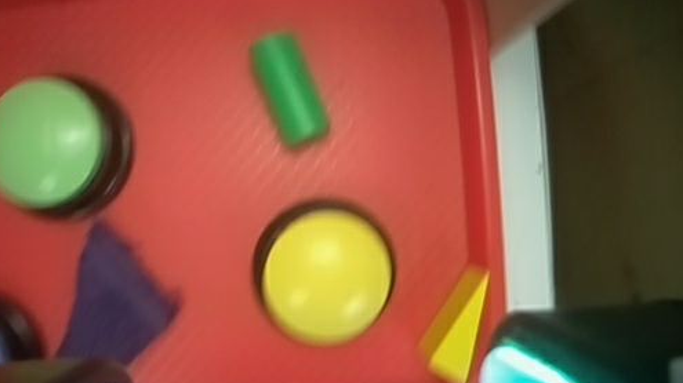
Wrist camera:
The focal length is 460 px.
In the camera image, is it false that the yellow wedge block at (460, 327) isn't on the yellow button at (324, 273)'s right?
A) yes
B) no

A

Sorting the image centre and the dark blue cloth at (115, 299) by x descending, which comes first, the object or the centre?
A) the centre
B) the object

A

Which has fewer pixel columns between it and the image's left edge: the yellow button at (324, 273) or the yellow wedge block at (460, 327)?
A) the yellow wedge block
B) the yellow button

B

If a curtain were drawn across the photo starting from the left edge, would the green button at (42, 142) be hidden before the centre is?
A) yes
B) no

A

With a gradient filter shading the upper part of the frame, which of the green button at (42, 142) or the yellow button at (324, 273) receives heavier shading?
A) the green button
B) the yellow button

A

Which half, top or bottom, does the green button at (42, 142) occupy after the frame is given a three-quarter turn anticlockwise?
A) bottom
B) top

B

